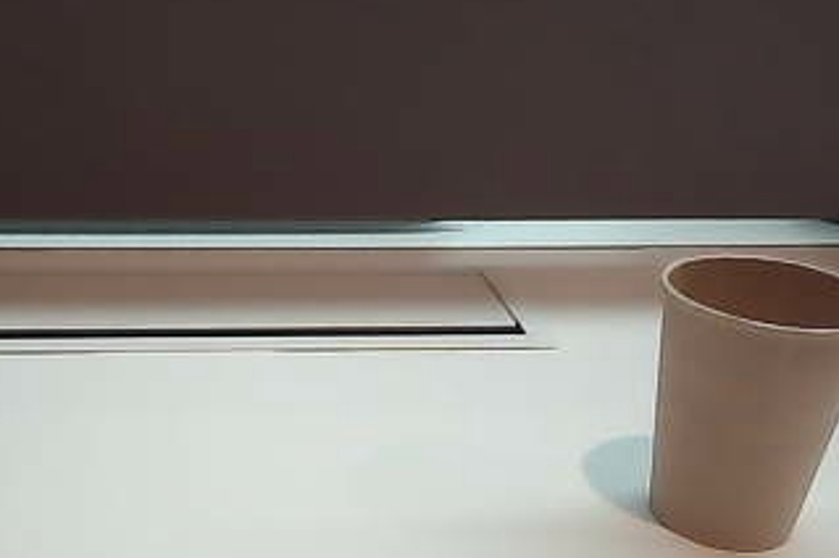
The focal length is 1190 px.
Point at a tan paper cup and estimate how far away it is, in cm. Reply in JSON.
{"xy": [764, 335], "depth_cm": 39.9}
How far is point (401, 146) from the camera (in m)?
0.690
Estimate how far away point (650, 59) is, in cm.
68.0
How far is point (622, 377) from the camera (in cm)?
58.3
